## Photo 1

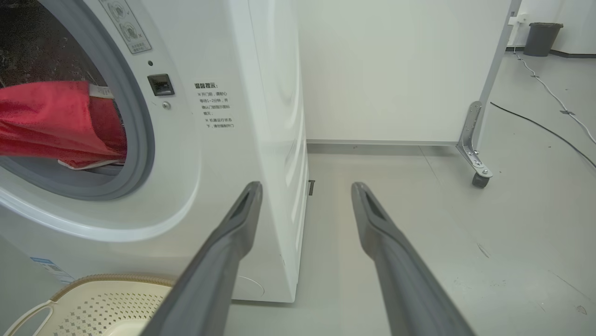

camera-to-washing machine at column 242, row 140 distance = 240 mm
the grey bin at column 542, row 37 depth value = 1922 mm
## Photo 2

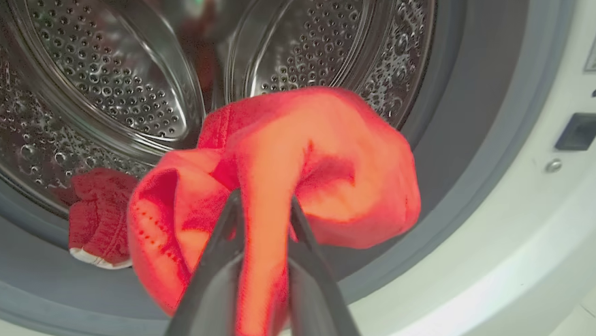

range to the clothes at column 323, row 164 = 104 mm
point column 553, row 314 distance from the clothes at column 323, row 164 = 268 mm
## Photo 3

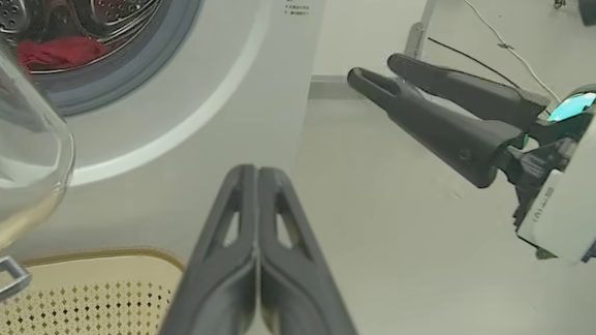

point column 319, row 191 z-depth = 1198 mm
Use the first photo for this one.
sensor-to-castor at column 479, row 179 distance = 702 mm
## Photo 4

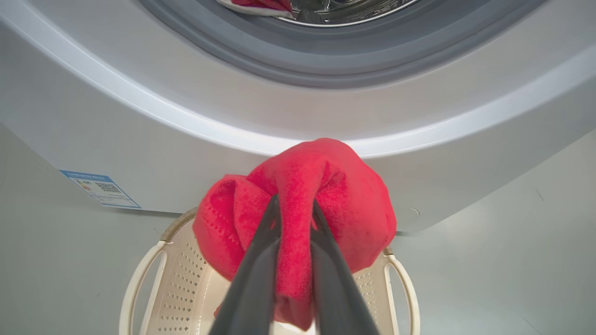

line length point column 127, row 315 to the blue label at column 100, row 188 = 180 mm
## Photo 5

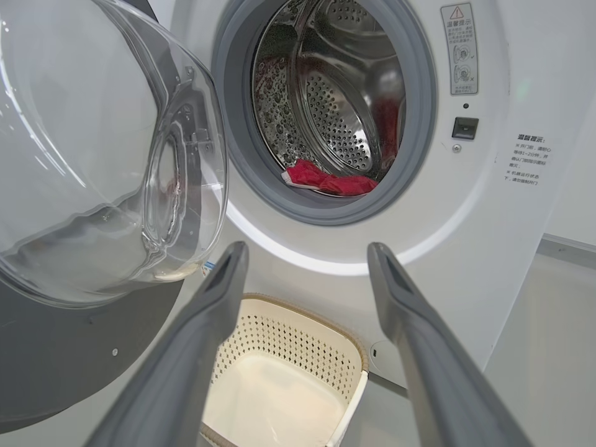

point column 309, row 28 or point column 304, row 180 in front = Point column 304, row 180
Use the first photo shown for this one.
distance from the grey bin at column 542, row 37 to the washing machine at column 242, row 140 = 3107 mm
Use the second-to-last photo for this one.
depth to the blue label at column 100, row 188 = 293 mm
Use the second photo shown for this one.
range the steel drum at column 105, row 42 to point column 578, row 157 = 497 mm
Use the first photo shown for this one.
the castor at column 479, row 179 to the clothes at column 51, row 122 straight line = 964 mm
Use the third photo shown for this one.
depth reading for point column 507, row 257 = 1113 mm
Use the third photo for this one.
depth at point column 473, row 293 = 986 mm
